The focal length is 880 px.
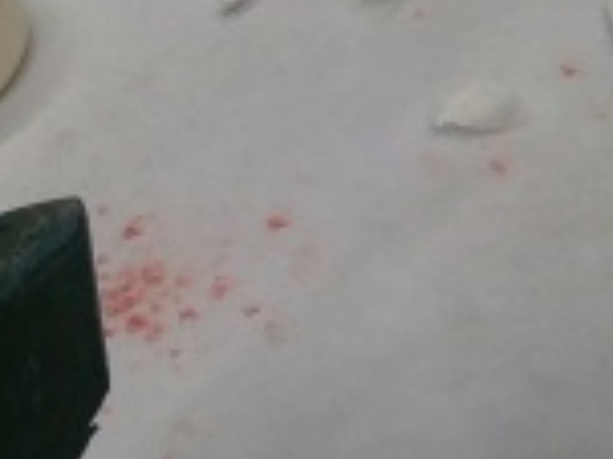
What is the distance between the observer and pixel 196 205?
190 millimetres

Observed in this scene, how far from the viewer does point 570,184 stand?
0.166 meters

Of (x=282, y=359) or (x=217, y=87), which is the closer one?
(x=282, y=359)

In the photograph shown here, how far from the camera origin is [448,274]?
0.526 ft

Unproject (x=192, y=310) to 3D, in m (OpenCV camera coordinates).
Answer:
(-0.022, 0.016, 0.172)

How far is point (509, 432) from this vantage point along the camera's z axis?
5.41 inches

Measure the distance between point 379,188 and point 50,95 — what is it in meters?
0.096

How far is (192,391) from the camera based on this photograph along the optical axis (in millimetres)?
160

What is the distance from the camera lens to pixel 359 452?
143 mm

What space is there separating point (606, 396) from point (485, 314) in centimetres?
2.6

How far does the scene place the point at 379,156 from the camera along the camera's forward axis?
0.184 metres

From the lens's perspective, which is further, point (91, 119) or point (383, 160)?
point (91, 119)

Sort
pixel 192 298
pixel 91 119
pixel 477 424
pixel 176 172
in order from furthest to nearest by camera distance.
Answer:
pixel 91 119 > pixel 176 172 > pixel 192 298 > pixel 477 424

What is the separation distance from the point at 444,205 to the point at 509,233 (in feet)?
0.049

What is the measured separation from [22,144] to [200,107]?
45 mm

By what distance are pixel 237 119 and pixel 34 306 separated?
12.0 centimetres

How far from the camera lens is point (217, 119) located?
0.206m

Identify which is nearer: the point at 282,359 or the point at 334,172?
the point at 282,359

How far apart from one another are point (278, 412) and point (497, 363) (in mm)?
39

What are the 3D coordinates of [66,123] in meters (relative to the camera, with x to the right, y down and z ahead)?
(-0.057, -0.025, 0.220)

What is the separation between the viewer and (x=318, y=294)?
166 millimetres

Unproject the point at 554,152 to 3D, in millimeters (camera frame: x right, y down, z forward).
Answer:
(49, -15, 172)

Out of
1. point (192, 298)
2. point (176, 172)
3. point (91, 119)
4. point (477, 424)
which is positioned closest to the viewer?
point (477, 424)
